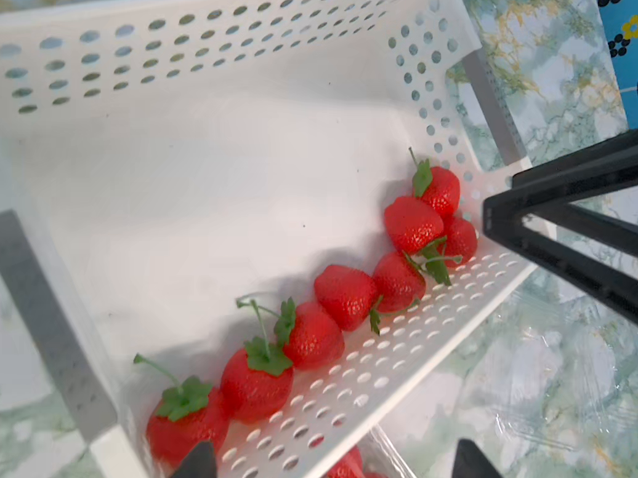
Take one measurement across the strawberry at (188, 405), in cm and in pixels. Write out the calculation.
Physical size ≈ 3.6 cm
Endpoints: (153, 411), (225, 400)
Size in the image = √((225 − 153)² + (411 − 400)²) = 73 px
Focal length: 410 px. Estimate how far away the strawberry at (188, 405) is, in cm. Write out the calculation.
Depth = focal length × physical size / size in the image = 410 × 3.6 / 73 = 20.2 cm
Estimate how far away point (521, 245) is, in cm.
16.2
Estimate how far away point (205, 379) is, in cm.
24.1
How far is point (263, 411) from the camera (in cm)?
22.7
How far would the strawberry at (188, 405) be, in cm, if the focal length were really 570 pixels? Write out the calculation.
Depth = focal length × physical size / size in the image = 570 × 3.6 / 73 = 28.1 cm
